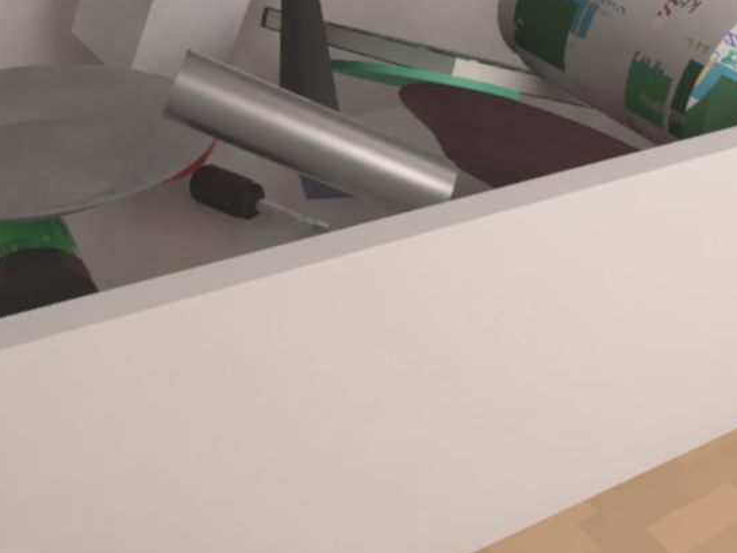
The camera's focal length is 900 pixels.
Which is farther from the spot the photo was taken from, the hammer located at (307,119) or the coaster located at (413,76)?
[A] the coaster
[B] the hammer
[A] the coaster

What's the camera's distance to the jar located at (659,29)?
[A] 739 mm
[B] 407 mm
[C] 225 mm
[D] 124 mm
[B] 407 mm

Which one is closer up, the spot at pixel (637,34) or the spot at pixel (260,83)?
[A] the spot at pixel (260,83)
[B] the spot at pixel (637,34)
[A] the spot at pixel (260,83)

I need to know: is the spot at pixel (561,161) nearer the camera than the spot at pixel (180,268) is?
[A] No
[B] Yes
[B] Yes

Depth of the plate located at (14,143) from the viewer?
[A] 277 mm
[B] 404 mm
[B] 404 mm

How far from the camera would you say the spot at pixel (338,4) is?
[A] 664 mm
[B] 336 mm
[A] 664 mm

